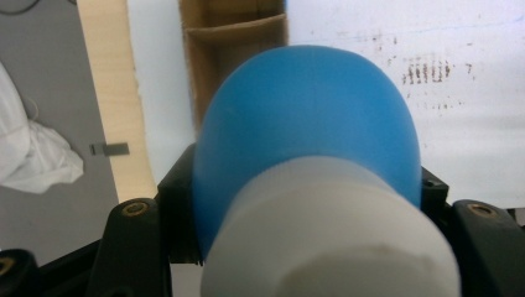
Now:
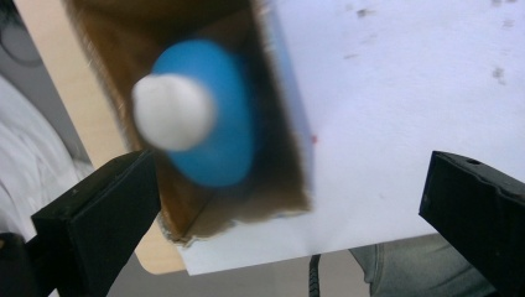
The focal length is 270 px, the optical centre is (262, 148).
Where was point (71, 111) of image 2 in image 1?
[96, 79]
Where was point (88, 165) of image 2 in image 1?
[46, 128]
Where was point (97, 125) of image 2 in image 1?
[117, 95]
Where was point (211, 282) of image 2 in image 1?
hidden
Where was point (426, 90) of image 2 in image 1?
hidden
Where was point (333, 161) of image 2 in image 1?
hidden
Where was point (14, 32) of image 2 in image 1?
out of view
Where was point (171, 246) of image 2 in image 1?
hidden
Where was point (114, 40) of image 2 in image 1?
[194, 53]
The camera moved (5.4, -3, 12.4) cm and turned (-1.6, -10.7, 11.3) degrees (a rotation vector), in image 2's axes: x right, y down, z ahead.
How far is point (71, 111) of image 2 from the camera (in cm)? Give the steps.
In image 1: (96, 79)
Lens distortion: small
Without the rotation = (96, 79) rotated by (1.6, 10.7, -11.3) degrees = (148, 104)
Disparity in x = 148 − 71 = 77 px
Pixels from centre = 148 − 262 = -114 px
Depth = (focal length × move right − pixels from centre × move ahead) / disparity = (270 × 5.4 − (-114) × 12.4) / 77 = (1458 − (-1413.6)) / 77 = 2871.6 / 77 = 37.3 cm
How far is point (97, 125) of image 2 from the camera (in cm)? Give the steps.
In image 1: (117, 95)
Lens distortion: small
Without the rotation = (117, 95) rotated by (1.6, 10.7, -11.3) degrees = (168, 114)
Disparity in x = 168 − 97 = 71 px
Pixels from centre = 168 − 262 = -94 px
Depth = (focal length × move right − pixels from centre × move ahead) / disparity = (270 × 5.4 − (-94) × 12.4) / 71 = (1458 − (-1165.6)) / 71 = 2623.6 / 71 = 37.0 cm
